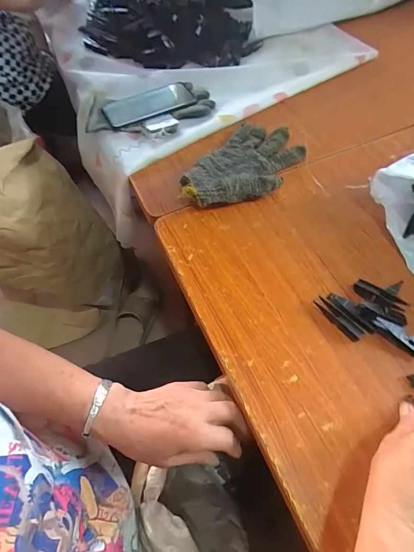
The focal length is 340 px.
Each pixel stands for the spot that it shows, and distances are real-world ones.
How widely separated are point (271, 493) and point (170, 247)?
673 millimetres

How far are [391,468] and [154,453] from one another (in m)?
0.214

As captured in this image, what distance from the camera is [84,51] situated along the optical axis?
71.8 cm

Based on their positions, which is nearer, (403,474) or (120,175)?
(403,474)

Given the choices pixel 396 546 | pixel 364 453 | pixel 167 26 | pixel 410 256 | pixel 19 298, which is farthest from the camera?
pixel 19 298

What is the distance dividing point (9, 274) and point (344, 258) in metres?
0.672

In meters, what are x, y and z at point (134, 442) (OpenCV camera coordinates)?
(-0.073, 0.168, 0.340)

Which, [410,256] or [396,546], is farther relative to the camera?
[410,256]

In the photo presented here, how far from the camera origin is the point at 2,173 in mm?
606

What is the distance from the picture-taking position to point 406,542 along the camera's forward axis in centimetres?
23.8

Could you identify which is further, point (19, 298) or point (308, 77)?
point (19, 298)

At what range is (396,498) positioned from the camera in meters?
0.256

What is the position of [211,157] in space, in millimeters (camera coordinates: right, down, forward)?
(6, -186, 531)

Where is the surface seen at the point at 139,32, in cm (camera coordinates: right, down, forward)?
(-14.0, -50.4, 69.9)

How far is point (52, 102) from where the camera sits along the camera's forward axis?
0.880m

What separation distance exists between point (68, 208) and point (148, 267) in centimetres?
37.1

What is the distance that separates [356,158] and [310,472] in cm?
47.2

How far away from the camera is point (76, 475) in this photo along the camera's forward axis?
343 mm

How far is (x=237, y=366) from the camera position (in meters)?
0.386

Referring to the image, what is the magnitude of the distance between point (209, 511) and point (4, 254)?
2.004ft

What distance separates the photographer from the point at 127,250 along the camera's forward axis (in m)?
1.028

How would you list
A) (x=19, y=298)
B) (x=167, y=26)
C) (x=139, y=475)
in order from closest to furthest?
(x=139, y=475) → (x=167, y=26) → (x=19, y=298)

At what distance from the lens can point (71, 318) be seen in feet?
3.287
